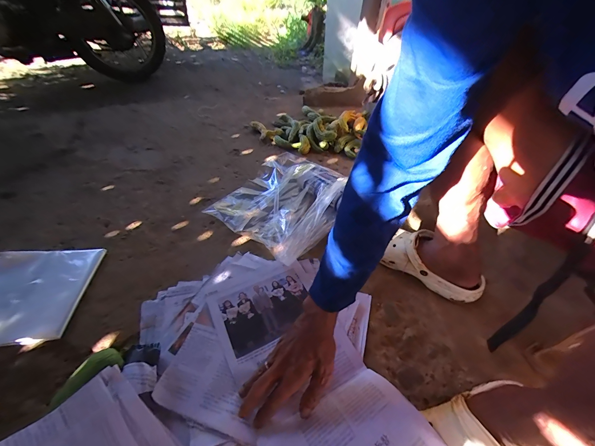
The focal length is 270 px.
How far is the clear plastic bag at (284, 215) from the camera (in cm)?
74.1
